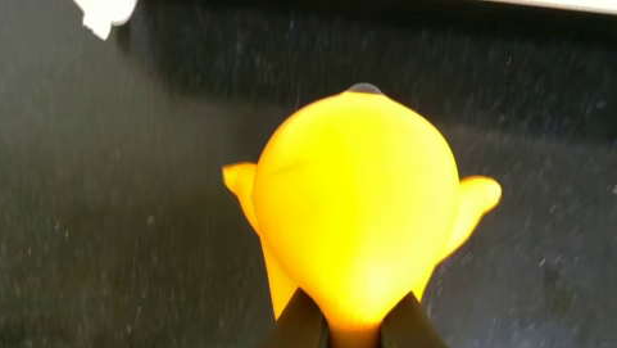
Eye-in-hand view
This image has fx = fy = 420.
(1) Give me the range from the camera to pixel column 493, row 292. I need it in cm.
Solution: ~23.8 centimetres
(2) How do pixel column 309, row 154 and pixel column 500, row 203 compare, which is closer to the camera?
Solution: pixel column 309, row 154
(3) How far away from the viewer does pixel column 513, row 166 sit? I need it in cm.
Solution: ~26.1 centimetres
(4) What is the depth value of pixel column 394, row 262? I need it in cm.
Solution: ~7.7 centimetres
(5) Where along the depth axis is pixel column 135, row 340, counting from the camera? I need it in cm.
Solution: ~24.9 centimetres
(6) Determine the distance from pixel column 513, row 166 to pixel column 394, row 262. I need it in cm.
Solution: ~21.9 centimetres
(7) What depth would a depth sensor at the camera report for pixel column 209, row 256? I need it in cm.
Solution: ~26.1 centimetres
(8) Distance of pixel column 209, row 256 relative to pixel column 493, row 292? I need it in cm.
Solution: ~17.1 centimetres
